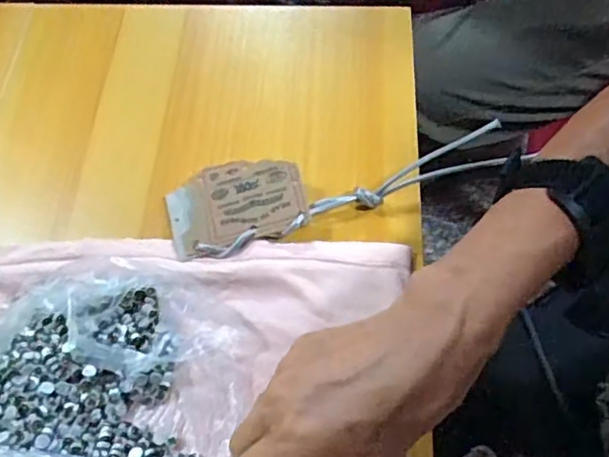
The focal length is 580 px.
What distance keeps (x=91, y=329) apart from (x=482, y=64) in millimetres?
456

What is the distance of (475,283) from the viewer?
26.1 centimetres

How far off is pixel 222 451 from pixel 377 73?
282 mm

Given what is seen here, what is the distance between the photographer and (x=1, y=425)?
304 millimetres

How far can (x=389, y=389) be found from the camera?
247 millimetres

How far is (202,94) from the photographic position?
437mm

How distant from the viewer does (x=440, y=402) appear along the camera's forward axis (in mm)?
251

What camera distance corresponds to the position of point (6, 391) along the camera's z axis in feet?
1.030

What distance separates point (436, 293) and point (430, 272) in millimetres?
14

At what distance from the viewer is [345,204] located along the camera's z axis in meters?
0.373

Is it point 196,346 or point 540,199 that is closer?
point 540,199

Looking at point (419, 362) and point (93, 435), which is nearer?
point (419, 362)

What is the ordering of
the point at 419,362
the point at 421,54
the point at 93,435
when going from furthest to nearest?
the point at 421,54
the point at 93,435
the point at 419,362

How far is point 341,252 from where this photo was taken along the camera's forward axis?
35.8 centimetres

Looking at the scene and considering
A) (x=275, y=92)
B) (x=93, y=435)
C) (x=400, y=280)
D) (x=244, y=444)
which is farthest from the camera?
(x=275, y=92)

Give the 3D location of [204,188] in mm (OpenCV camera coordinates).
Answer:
(-61, -25, 377)

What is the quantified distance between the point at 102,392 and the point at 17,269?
10.3cm

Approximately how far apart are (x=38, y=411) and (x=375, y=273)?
0.639ft

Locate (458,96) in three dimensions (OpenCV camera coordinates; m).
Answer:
(0.167, -0.140, 0.609)

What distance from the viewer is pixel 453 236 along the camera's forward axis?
94.9 cm

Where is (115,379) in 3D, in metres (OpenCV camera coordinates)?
(-0.101, 0.083, 0.326)

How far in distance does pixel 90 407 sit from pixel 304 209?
16.2cm

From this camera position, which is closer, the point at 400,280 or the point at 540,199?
the point at 540,199
